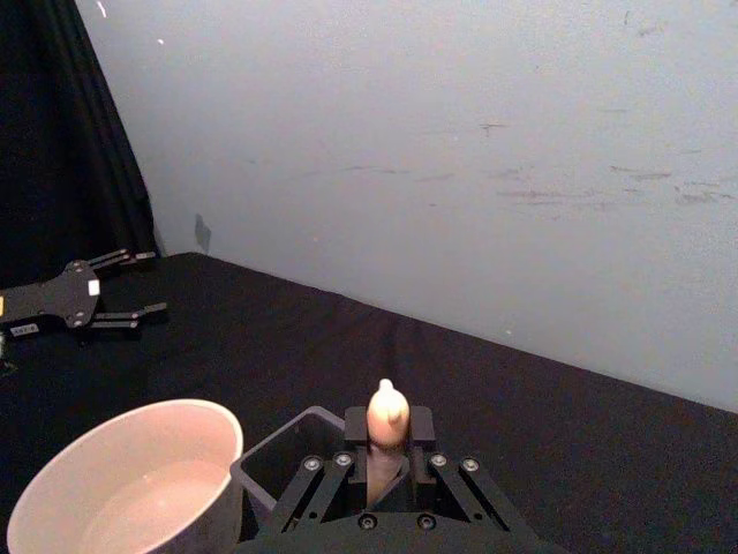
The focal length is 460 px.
Which is further into the scene, pixel 665,438 or pixel 268,315? Answer: Pixel 268,315, it's more distant.
Need the closer of pixel 407,207 and pixel 143,312 to the camera. Answer: Pixel 143,312, it seems.
camera to pixel 633,267 distance pls
I need it in cm. Answer: Close to 36.2 centimetres.
Which one is farther, camera-wise: pixel 174,59 or pixel 540,503? Answer: I think pixel 174,59.
how far pixel 143,312 from pixel 268,315
I need it in cm. Answer: It's about 22.4 centimetres.
What is the true 3D distance from pixel 633,267 to pixel 540,503, in cm? Answer: Just about 19.7 centimetres.
